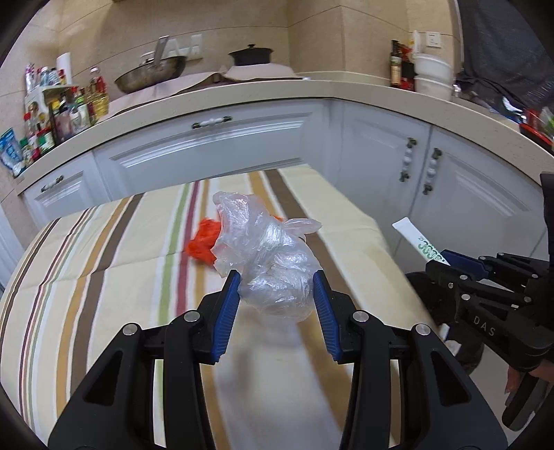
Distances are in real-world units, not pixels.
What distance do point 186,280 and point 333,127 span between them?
70.5cm

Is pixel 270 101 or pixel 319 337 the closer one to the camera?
pixel 319 337

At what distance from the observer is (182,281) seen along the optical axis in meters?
0.21

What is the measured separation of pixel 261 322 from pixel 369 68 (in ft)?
3.27

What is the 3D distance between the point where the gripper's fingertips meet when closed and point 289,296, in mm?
19

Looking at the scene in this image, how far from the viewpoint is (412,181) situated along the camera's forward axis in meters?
0.47

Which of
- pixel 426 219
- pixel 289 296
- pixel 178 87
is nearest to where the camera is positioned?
pixel 289 296

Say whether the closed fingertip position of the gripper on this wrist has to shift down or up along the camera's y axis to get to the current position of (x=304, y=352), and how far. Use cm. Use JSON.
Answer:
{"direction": "down", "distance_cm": 6.8}

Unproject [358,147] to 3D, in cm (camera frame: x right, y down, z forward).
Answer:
(25.9, -24.5, 62.5)

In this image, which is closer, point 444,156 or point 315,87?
point 444,156

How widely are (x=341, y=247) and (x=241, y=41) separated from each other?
1.20 meters

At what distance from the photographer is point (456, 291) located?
0.371 ft

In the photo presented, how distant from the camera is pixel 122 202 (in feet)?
1.21

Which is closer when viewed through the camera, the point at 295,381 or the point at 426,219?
the point at 295,381

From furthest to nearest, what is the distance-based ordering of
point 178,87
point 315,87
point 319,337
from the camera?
point 315,87 → point 178,87 → point 319,337

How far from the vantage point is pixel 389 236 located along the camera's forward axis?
0.61m

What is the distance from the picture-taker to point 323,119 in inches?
27.27

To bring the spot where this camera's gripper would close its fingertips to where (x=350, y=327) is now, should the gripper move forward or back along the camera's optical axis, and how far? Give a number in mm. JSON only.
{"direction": "back", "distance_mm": 56}

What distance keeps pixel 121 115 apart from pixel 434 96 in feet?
3.59

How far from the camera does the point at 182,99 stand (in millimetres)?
470

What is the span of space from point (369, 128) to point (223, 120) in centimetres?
42.8

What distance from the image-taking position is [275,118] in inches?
24.76

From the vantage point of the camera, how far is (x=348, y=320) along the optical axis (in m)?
0.08

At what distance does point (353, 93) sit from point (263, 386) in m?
0.69

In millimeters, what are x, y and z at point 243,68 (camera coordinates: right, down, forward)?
(-128, -586, 641)

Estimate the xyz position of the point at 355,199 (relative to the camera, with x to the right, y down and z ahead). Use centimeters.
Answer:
(27.7, -8.9, 73.3)

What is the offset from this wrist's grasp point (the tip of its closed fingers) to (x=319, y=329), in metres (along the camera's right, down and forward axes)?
(0.036, 0.055, 0.033)
